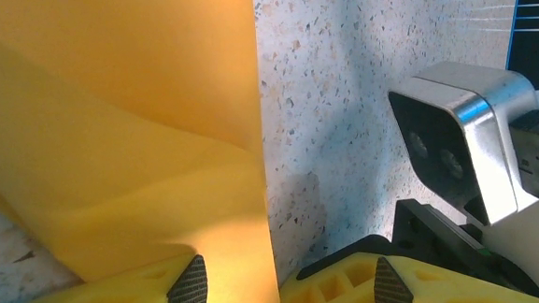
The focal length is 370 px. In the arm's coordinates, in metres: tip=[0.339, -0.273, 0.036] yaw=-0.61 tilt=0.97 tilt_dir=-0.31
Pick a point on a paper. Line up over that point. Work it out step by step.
Paper: pixel (126, 103)
Going straight down, the gripper lands at: (242, 253)
Gap right in the image ≈ -0.027 m
Gap up in the image ≈ 0.045 m
Image right, in the arm's axes = (cos(yaw), sin(yaw)) = (cos(-0.61), sin(-0.61)) = (0.820, -0.573)
Image up, in the arm's axes = (-sin(yaw), cos(yaw)) = (0.573, 0.820)
Move = gap right × image right + gap up × image up = -0.027 × (0.820, -0.573) + 0.045 × (0.573, 0.820) = (0.004, 0.052) m
New position = tip + move = (0.339, -0.273) + (0.004, 0.052) = (0.343, -0.221) m
Distance to move = √(0.004² + 0.052²) = 0.052 m
Already lined up (within 0.02 m)? 0.052 ≥ 0.02, so no
